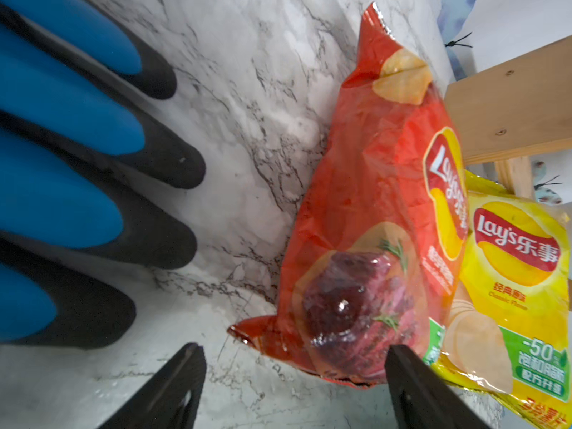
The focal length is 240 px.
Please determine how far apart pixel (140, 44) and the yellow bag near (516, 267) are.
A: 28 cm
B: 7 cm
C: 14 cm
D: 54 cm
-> A
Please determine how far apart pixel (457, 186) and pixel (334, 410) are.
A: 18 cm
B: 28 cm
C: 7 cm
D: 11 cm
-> A
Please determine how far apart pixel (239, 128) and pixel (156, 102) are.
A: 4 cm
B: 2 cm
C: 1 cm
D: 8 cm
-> A
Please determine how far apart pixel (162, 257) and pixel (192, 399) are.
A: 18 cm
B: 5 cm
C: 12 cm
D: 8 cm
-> B
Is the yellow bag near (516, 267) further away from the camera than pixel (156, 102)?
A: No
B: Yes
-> B
